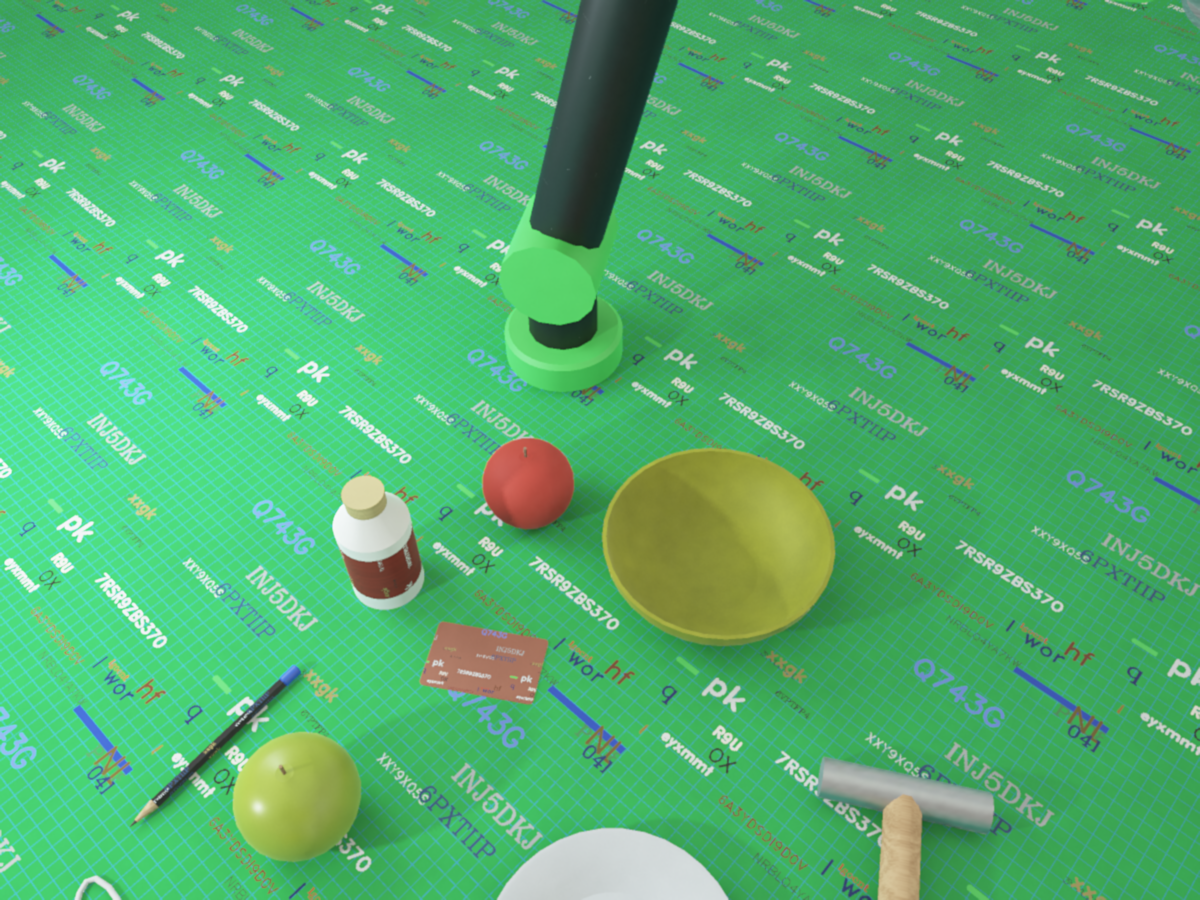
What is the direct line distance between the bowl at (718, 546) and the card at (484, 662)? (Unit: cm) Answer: 20.8 centimetres
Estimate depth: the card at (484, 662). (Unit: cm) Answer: 76.9 centimetres
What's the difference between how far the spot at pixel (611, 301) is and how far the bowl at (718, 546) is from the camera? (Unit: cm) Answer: 19.4 centimetres
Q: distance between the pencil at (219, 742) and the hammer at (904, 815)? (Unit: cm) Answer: 46.9 centimetres
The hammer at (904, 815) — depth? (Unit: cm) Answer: 66.9 centimetres
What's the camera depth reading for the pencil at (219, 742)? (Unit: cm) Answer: 72.3 centimetres
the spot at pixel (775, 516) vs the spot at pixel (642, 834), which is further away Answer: The spot at pixel (775, 516)
